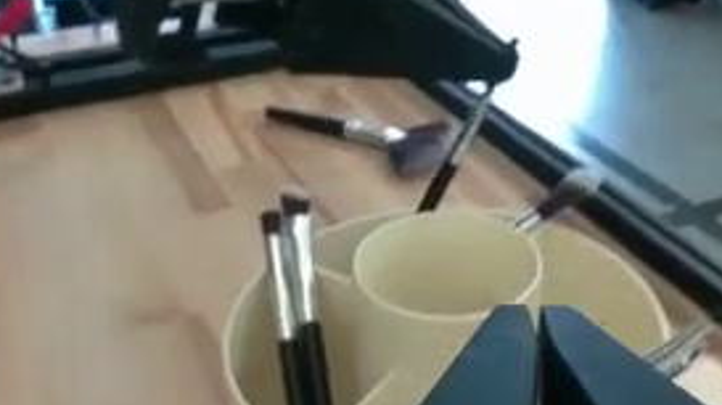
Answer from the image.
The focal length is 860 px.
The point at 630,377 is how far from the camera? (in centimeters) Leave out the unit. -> 8.1
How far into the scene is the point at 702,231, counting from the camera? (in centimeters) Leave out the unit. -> 199.8
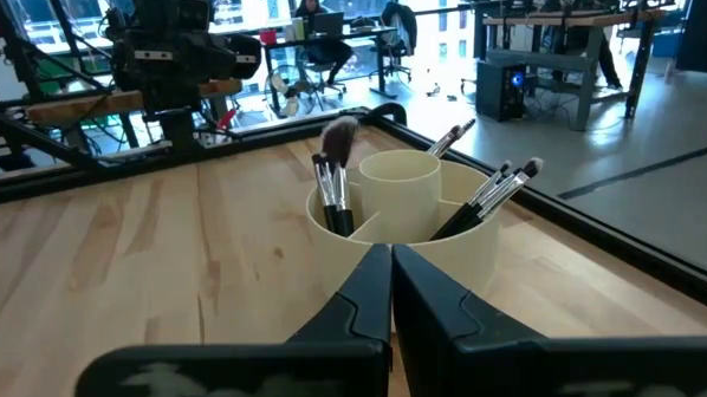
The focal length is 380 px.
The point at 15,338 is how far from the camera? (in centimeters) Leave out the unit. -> 33.2
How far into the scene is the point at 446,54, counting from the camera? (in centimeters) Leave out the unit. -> 491.2
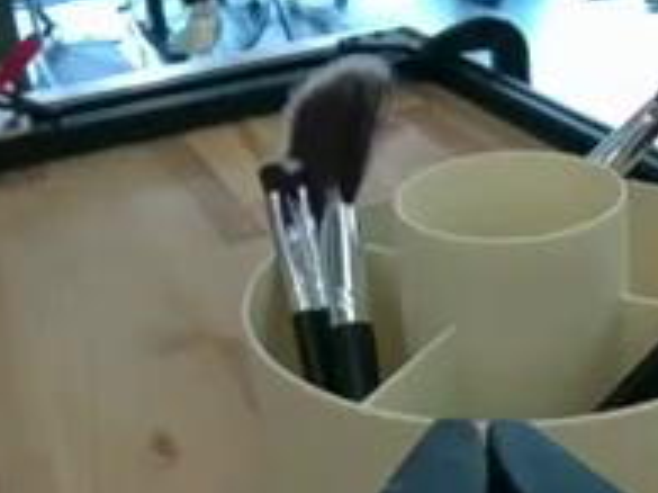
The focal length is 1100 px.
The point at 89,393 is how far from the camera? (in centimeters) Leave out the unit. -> 45.3
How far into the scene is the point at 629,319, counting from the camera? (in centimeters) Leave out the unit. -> 29.5
